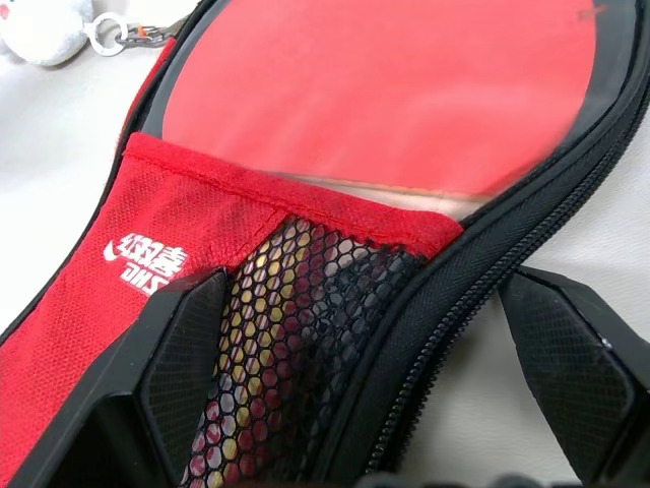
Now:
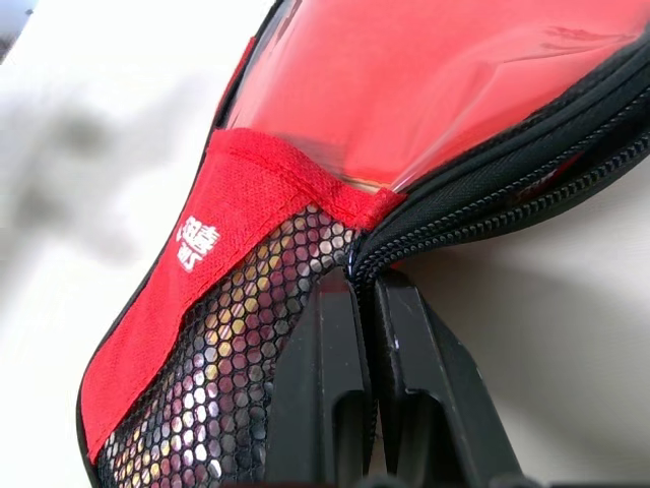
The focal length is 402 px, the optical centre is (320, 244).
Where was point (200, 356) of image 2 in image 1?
moved
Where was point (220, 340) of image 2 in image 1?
moved
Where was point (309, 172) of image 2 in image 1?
moved
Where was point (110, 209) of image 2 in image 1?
out of view
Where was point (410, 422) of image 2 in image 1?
on the gripper
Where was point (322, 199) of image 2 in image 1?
moved
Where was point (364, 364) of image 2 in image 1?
on the gripper
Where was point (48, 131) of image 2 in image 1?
out of view
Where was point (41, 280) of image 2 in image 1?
out of view
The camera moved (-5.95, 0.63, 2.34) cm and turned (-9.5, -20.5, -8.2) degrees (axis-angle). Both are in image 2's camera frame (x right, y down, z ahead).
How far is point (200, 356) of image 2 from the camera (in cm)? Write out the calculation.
In image 1: it moved, so can't triangulate
Depth ≈ 10.3 cm
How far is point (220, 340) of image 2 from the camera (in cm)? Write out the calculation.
In image 1: it moved, so can't triangulate
Depth ≈ 10.2 cm
